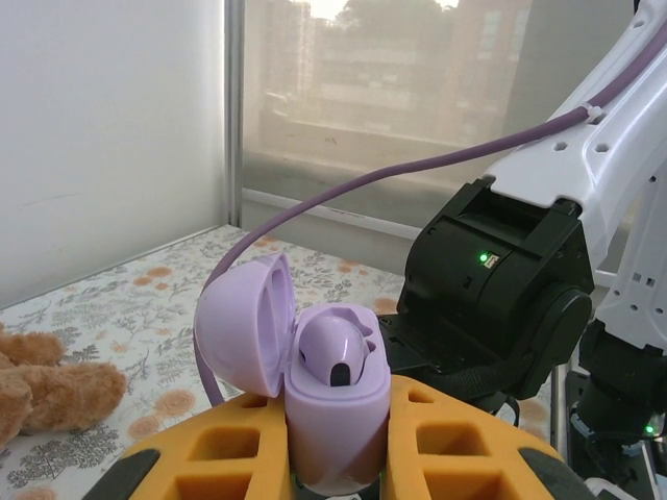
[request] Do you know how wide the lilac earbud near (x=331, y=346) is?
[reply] 1.3 centimeters
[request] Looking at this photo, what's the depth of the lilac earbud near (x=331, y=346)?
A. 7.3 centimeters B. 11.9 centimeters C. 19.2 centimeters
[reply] A. 7.3 centimeters
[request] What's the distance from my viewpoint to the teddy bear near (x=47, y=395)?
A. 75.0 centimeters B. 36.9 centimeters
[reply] B. 36.9 centimeters
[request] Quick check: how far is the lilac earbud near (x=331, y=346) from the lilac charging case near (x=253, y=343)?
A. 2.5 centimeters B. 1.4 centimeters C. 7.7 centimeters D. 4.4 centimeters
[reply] B. 1.4 centimeters
